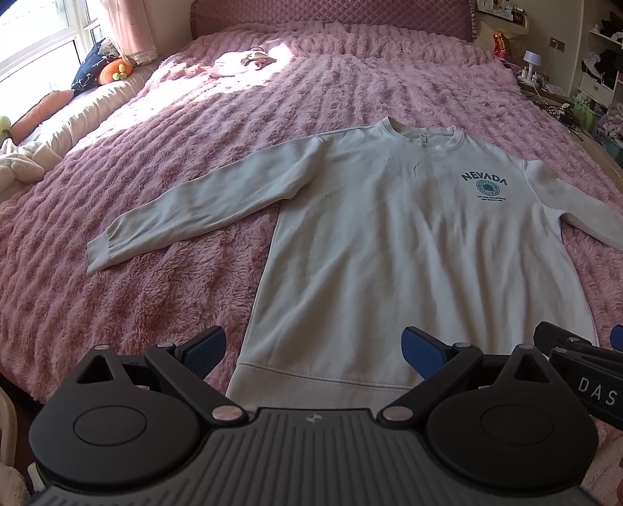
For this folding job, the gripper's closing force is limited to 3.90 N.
please estimate depth for the point at x=111, y=85
Use millimetres. A rough figure will do. Digits only.
1038
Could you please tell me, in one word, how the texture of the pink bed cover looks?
Fluffy
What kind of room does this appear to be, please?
A bedroom
Under 45 mm from the camera, the point at x=404, y=429? Answer yes or no.
no
Which is closer to where the photo was taken from, the hem near x=311, y=393 or the small pink garment near x=241, y=62?
hem
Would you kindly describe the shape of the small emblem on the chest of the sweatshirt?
The emblem is round.
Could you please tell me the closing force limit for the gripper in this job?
3.90 N
